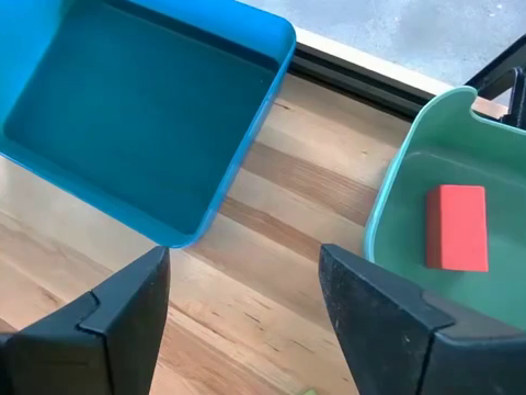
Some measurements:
Input: Gripper needs to go left or right to reach the red bar block at <457, 236>?
Output: right
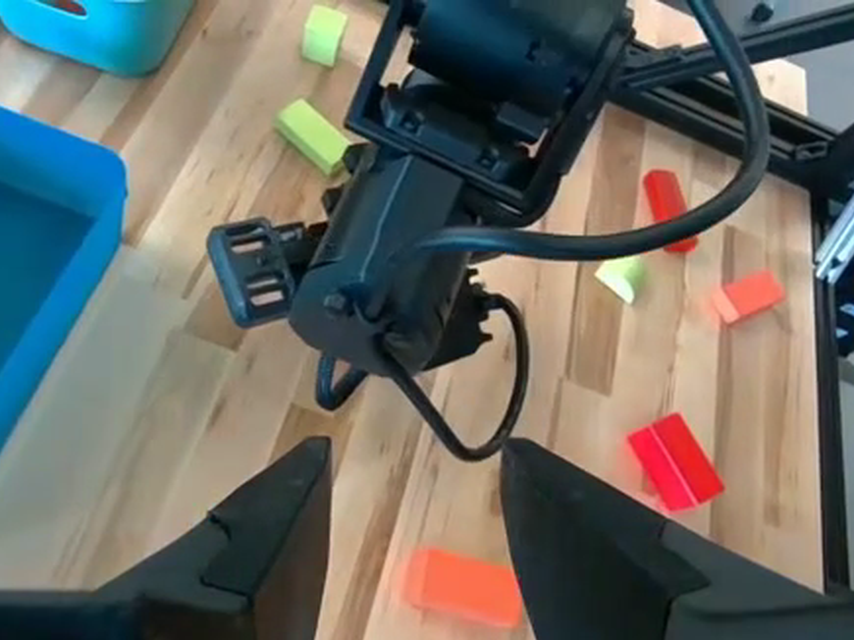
Input: Gripper needs to go left or right to reach the red bar at <676, 464>?
Output: right
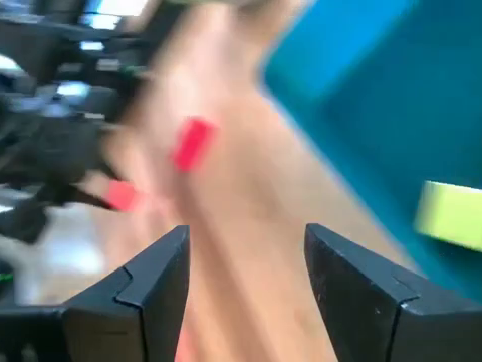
Input: Gripper needs to go left or right to reach the block at <467, 216>?
Output: right
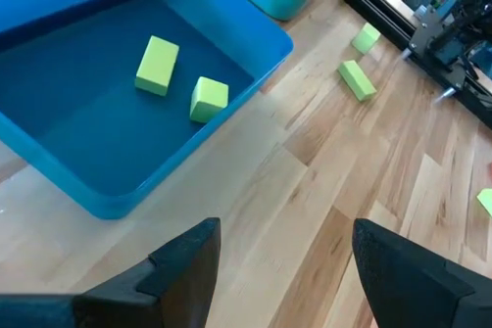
Input: Gripper needs to go left or right to reach the blue tray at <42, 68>?
Output: left
